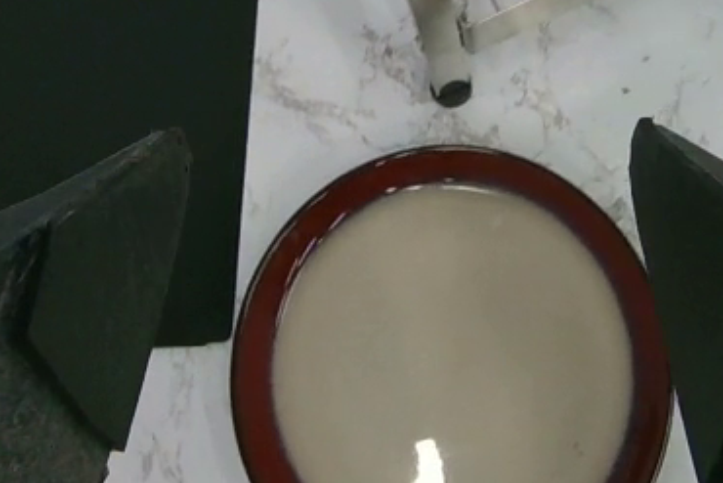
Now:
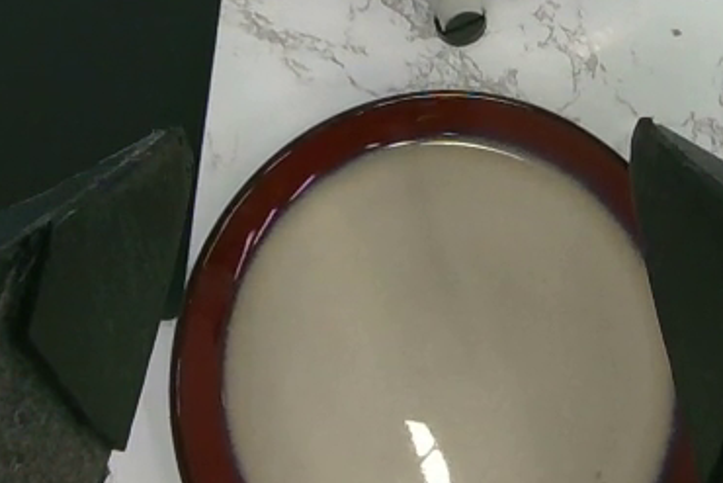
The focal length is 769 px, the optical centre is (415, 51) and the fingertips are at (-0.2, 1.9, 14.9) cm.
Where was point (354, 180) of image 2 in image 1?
[374, 220]
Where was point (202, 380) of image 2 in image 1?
[257, 391]
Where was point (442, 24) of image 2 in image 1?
[436, 90]
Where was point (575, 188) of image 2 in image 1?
[551, 222]
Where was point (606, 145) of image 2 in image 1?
[573, 185]
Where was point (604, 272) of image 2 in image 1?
[578, 291]
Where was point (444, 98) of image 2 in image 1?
[443, 151]
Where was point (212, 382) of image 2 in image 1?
[265, 392]
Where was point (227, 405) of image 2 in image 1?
[278, 412]
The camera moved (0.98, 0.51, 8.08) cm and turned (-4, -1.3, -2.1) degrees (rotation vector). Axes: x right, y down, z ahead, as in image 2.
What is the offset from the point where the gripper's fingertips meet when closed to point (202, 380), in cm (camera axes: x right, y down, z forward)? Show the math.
Match in image 1: (257, 391)
Lens distortion: small
With the camera's turn undone = (257, 391) rotated by (4, 1.3, 2.1) degrees = (268, 322)
Shift in x = 268 - 202 = 66 px
Pixels from centre = 268 - 415 = -147 px
Depth = (focal length * move right - pixels from centre * move ahead) / shift = (769 * 0.98 - (-147) * 8.08) / 66 = (753.62 - (-1187.76)) / 66 = 1941.38 / 66 = 29.4 cm
Right of the camera ≈ -8.3 cm
Down from the camera ≈ 12.7 cm
Offset = (right, down, depth) - fingertips = (-8.3, 12.7, 29.4) - (-0.2, 1.9, 14.9) = (-8.1, 10.8, 14.5) cm
Between the fingers? no
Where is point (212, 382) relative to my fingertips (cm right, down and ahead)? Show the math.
Match in image 1: (265, 392)
Lens distortion: small
With the camera's turn undone = (265, 392) rotated by (4, 1.3, 2.1) degrees = (276, 323)
Shift in x = 276 - 212 = 64 px
Pixels from centre = 276 - 415 = -139 px
Depth = (focal length * move right - pixels from centre * move ahead) / shift = (769 * 0.98 - (-139) * 8.08) / 64 = (753.62 - (-1123.12)) / 64 = 1876.74 / 64 = 29.3 cm
Right of the camera ≈ -7.8 cm
Down from the camera ≈ 12.7 cm
Offset = (right, down, depth) - fingertips = (-7.8, 12.7, 29.3) - (-0.2, 1.9, 14.9) = (-7.6, 10.8, 14.4) cm
Between the fingers? no
